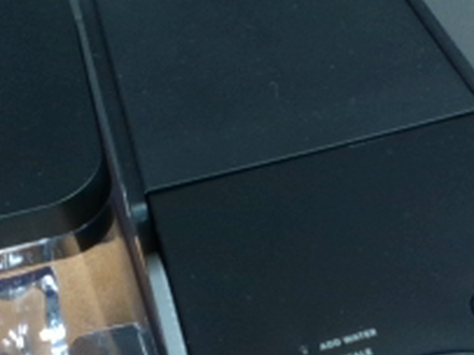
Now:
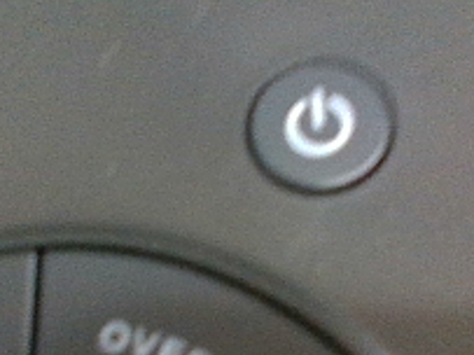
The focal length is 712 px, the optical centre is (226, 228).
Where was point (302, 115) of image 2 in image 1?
out of view
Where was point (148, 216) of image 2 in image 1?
[455, 345]
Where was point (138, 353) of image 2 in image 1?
out of view
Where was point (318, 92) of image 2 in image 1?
out of view
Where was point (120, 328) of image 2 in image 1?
out of view
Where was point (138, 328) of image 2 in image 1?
out of view
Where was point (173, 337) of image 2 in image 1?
out of view
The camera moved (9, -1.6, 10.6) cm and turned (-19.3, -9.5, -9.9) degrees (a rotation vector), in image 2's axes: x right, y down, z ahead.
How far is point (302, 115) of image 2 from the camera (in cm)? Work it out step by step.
Same point in image 1: out of view, so can't triangulate
Depth ≈ 6.0 cm
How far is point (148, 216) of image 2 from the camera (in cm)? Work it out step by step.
Same point in image 1: (455, 345)
Lens distortion: small
Corrected for the turn = (455, 345) rotated by (19.3, 9.5, 9.9) degrees = (587, 154)
Parallax in x = 587 − 148 = 439 px
Pixels from centre = 587 − 226 = 361 px
Depth = (focal length × move right − pixels from centre × move ahead) ÷ parallax = (712 × 9 − 361 × 10.6) ÷ 439 = (6408 − 3826.6) ÷ 439 = 2581.4 ÷ 439 = 5.9 cm
